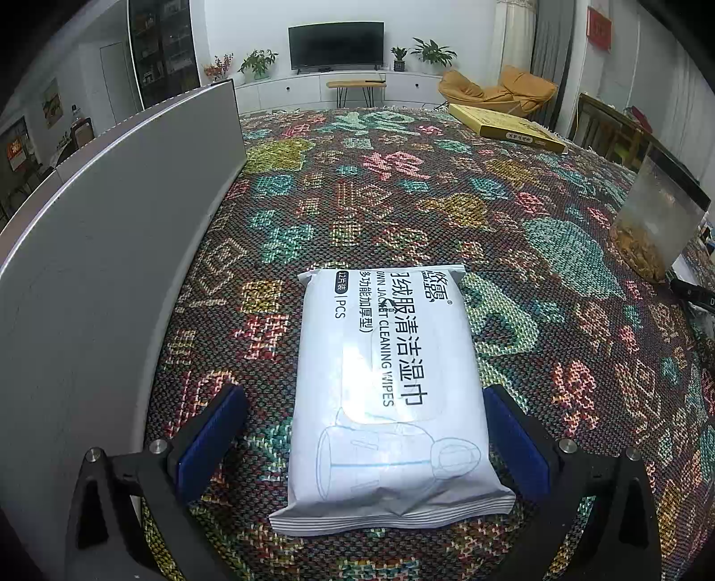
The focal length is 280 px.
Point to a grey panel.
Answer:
(112, 224)

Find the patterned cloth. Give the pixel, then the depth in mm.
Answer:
(402,201), 196 mm

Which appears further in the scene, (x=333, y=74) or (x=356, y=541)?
(x=333, y=74)

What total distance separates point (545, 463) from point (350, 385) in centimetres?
6.7

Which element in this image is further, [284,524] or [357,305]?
[357,305]

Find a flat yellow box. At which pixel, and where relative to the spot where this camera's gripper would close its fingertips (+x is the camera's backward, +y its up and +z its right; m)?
[505,128], offset (-0.177, 0.305, 0.218)

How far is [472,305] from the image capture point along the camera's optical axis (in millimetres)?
139

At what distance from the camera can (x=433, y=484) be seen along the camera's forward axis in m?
0.070

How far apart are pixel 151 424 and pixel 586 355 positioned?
9.26 inches

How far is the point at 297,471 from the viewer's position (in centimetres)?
7.6

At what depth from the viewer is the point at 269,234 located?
0.173m

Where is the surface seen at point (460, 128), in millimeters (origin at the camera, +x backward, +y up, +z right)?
(-329, 268, 148)

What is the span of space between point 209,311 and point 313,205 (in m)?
0.107

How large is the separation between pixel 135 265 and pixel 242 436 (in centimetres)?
9.7

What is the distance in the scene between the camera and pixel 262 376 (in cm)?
11.6

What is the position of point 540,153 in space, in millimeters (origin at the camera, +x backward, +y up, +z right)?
(-303, 234, 271)

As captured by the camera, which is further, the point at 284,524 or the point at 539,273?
the point at 539,273

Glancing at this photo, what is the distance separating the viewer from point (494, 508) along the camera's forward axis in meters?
0.074

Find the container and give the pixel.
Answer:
(657, 224)

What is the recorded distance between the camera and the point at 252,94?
6.240ft

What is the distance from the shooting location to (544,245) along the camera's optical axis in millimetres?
171
